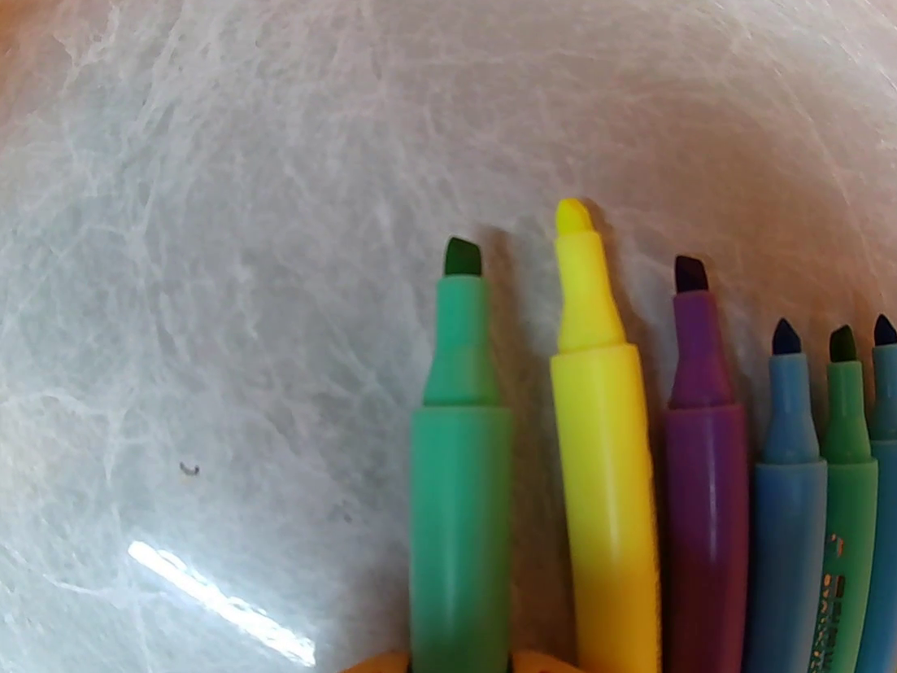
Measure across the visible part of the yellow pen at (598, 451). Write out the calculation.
Physical span ≈ 1.4 cm
Edge pixels: (560, 455), (649, 446)
Apparent span = √((649 − 560)² + (455 − 446)²) = 89 px
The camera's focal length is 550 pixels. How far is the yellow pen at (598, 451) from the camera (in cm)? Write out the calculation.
Distance = focal length × physical span ÷ apparent span = 550 × 1.4 ÷ 89 = 8.7 cm
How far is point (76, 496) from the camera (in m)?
0.10
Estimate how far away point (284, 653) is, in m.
0.09
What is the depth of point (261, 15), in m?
0.10
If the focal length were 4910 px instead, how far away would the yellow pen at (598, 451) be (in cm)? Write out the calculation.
Distance = focal length × physical span ÷ apparent span = 4910 × 1.4 ÷ 89 = 77.2 cm
